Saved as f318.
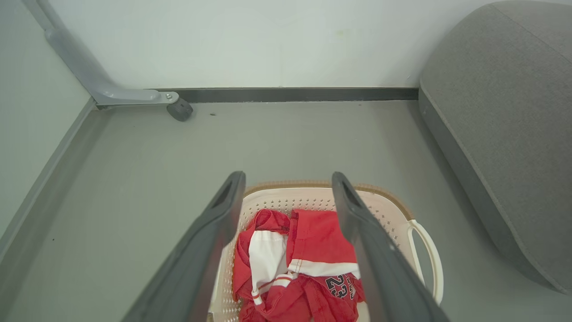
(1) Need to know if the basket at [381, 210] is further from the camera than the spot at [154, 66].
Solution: Nope
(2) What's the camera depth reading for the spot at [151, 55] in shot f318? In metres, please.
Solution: The depth is 0.534 m.
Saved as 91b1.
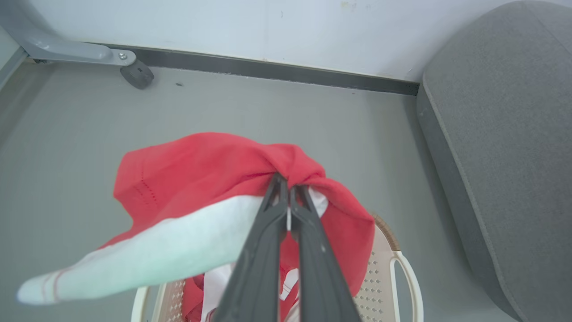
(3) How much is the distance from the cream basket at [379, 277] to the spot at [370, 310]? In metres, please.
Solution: I get 0.052 m.
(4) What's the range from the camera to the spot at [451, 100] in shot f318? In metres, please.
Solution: Estimated at 0.493 m.
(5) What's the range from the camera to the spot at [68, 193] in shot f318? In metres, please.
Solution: It's roughly 0.431 m from the lens.
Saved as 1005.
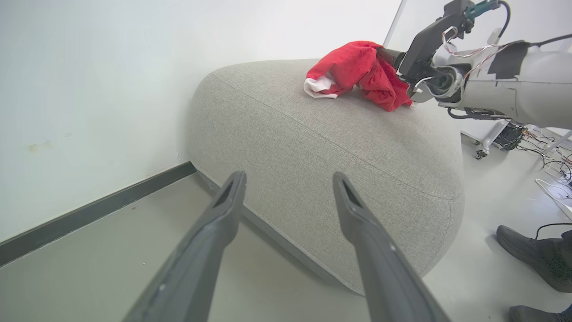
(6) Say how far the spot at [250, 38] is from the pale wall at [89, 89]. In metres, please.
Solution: About 0.378 m apart.
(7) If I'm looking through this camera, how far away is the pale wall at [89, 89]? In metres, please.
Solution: It's 0.347 m away.
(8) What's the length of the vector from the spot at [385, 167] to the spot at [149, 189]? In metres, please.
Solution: 0.550 m
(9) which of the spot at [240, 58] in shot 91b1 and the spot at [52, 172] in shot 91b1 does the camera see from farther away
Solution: Probably the spot at [240, 58] in shot 91b1.
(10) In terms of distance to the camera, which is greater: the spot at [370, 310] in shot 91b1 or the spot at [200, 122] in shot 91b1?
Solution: The spot at [200, 122] in shot 91b1 is the farther one.
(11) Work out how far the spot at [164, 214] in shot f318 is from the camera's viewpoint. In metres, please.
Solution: The camera is 0.434 m from the spot at [164, 214] in shot f318.
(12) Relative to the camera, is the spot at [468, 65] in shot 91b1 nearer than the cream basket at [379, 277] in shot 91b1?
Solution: Nope
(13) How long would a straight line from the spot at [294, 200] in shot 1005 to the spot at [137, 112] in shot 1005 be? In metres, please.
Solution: My estimate is 0.371 m.
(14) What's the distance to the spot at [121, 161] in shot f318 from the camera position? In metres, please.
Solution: Estimated at 0.484 m.
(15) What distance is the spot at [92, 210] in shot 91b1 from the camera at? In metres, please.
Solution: Depth: 0.341 m.
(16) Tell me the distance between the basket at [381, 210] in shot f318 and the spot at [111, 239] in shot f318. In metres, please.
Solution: Looks like 0.495 m.
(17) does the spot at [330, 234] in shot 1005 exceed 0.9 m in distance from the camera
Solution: Nope
